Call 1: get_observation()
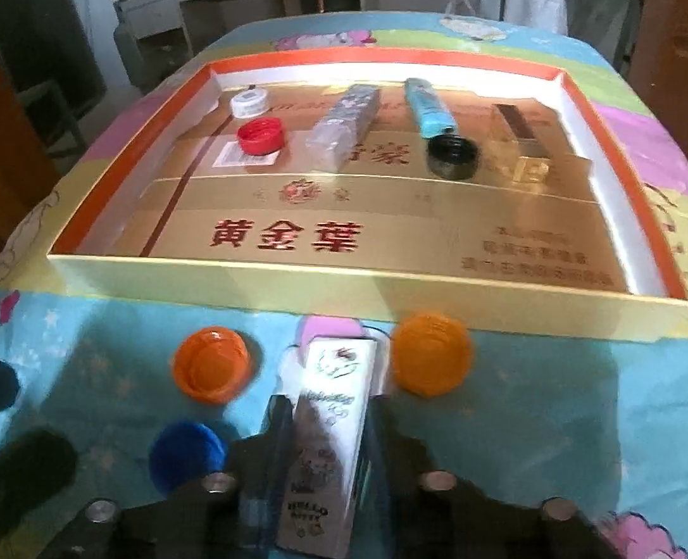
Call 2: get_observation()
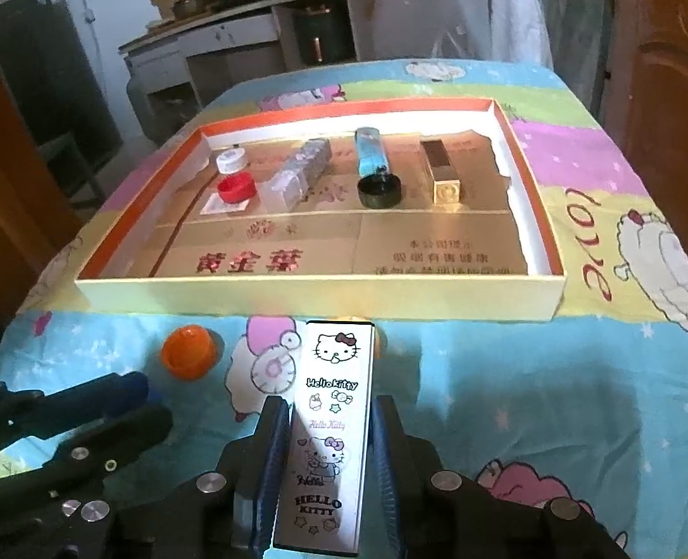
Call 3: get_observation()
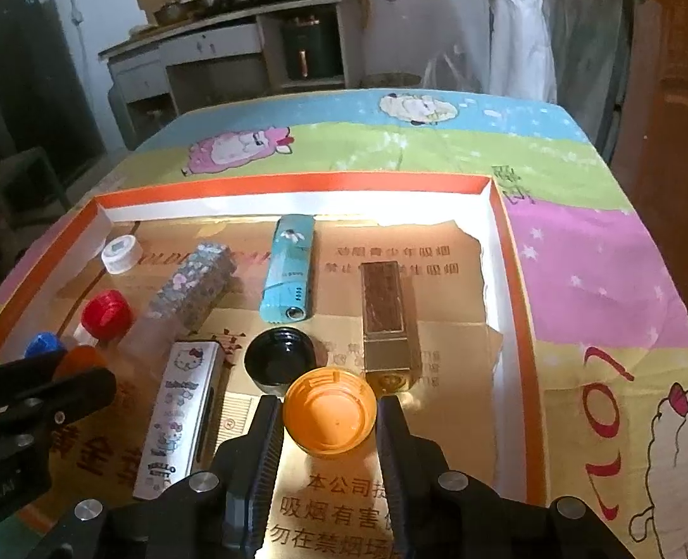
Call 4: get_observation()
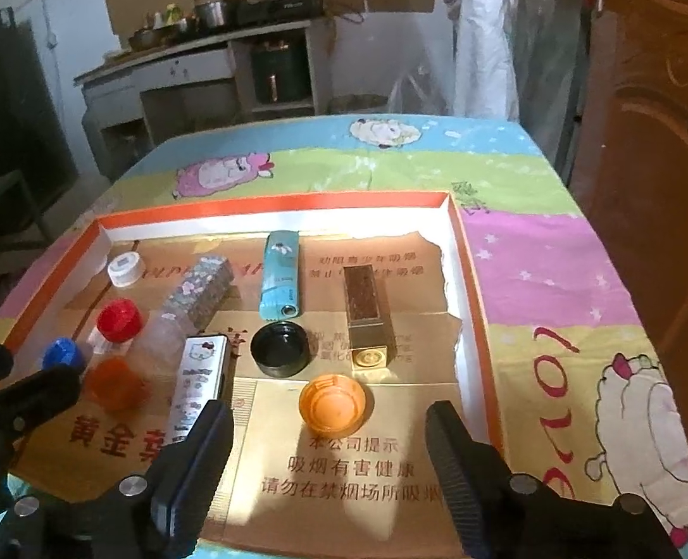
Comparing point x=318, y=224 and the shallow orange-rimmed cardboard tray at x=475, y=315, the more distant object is point x=318, y=224.
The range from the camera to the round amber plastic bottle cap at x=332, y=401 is 17.3 cm.
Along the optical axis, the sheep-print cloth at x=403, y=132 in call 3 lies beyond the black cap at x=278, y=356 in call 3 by 18.7 cm.
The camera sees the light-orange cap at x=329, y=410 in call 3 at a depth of 12.5 cm.
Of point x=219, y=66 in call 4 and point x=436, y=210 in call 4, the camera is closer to point x=436, y=210 in call 4.
